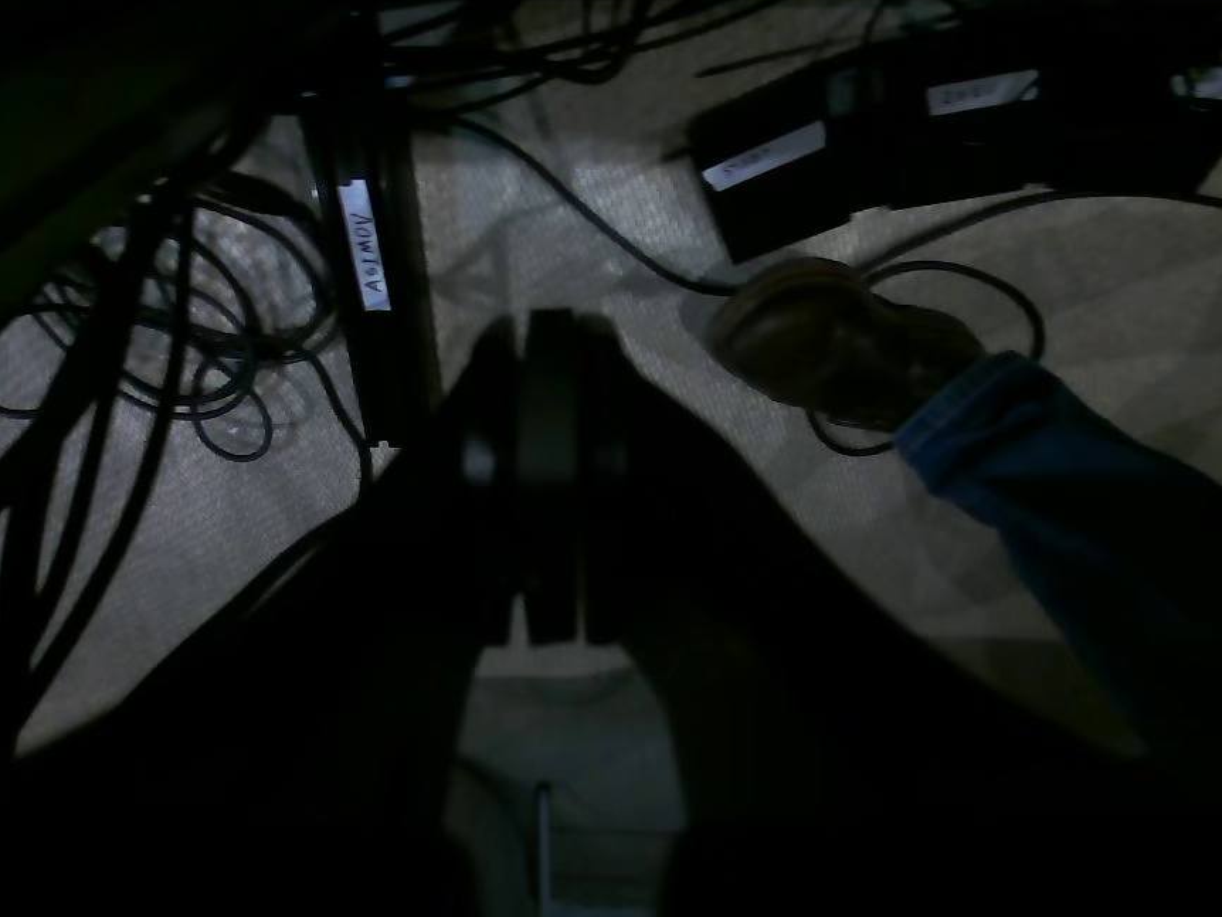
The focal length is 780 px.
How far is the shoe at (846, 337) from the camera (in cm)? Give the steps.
Physical size ~ 9.4 cm
Opposite edges: (810, 412), (870, 289)
Apparent size = sqrt((870 - 810)**2 + (412 - 289)**2) = 137 px
Distance from the camera = focal length * physical size / apparent size = 780 * 9.4 / 137 = 53.5 cm
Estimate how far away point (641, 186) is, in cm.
54.5
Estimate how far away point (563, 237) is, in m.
0.563
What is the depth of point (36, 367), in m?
0.604
